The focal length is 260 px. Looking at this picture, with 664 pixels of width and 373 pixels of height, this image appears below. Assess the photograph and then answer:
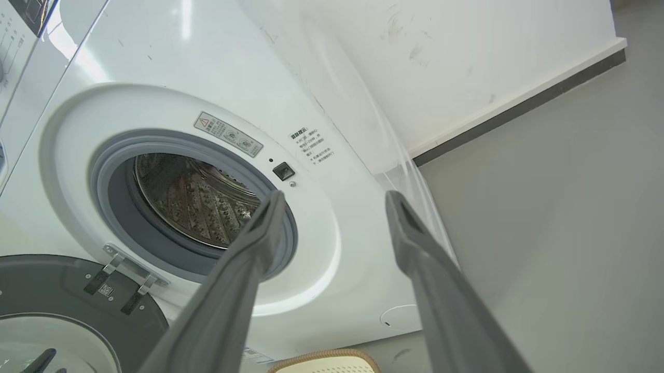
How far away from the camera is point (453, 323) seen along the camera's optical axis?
0.202 ft

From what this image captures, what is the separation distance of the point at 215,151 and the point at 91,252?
1.245 ft

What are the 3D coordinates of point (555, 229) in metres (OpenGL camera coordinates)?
(0.480, -0.097, -0.529)

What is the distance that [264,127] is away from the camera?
0.930 ft

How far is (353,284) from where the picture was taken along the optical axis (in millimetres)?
444

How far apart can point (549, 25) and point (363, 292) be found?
855 mm

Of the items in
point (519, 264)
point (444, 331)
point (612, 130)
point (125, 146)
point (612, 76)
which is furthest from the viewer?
point (612, 76)

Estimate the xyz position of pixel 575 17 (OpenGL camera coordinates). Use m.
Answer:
(0.661, 0.450, -0.648)

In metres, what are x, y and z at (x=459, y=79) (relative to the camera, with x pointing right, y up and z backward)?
(0.396, 0.322, -0.777)

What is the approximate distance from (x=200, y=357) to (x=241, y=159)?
0.31 meters

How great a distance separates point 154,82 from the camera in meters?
0.27

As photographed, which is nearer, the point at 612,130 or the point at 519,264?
the point at 519,264

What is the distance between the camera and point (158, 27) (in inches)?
9.18

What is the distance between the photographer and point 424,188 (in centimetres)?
76.1

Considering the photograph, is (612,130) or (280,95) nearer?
(280,95)

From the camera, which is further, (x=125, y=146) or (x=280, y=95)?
(x=125, y=146)

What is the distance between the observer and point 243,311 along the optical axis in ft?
0.22

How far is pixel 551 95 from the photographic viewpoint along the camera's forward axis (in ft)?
2.52

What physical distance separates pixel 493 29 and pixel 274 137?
2.465 ft

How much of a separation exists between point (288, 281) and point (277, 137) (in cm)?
31.8

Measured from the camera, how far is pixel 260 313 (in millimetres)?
542

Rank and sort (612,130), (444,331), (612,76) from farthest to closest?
(612,76) > (612,130) > (444,331)

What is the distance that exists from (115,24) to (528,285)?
74.1 centimetres
